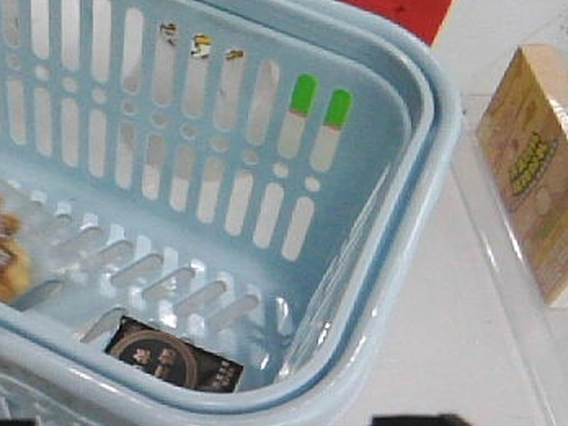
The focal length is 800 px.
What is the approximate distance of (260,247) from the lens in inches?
19.25

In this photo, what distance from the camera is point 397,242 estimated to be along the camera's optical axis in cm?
30.3

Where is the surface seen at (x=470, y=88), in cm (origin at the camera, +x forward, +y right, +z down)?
(61.1, 13.3, -8.9)

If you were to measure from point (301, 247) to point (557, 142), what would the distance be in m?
0.171

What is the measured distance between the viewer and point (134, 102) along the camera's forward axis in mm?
448

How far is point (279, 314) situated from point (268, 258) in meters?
0.034

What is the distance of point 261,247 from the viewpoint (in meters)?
0.489

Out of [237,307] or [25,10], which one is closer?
[25,10]

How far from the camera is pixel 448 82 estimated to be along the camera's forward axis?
0.364 meters

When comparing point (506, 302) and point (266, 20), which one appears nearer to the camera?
point (266, 20)

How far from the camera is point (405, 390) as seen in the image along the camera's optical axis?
476 mm

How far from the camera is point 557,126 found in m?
0.518

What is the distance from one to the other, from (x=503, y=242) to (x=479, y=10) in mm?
252

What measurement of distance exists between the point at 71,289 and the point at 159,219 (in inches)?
2.86

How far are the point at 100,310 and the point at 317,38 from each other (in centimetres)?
20.1

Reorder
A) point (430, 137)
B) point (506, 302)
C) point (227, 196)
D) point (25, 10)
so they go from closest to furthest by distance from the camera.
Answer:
point (430, 137) < point (25, 10) < point (227, 196) < point (506, 302)

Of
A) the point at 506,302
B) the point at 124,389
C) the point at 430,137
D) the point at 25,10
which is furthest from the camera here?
the point at 506,302

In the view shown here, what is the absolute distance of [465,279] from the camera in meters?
0.537

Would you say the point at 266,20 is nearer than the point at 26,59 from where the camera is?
Yes

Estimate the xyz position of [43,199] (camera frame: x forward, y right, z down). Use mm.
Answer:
(509, -156, -9)

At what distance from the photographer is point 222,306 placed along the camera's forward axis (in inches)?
19.04

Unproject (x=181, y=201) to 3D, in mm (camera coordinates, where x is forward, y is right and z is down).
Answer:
(489, -62, -7)

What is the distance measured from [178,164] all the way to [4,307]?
0.766 feet
